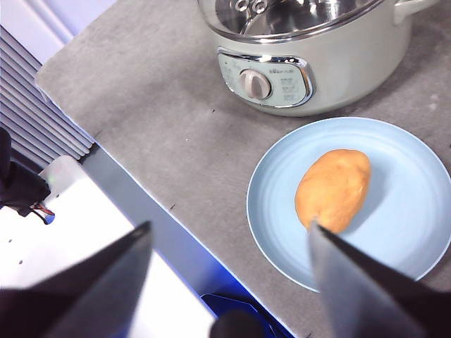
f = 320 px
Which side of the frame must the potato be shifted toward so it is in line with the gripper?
Left

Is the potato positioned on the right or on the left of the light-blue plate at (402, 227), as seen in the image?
Left

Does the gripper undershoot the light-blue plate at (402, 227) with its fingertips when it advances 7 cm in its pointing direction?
Yes

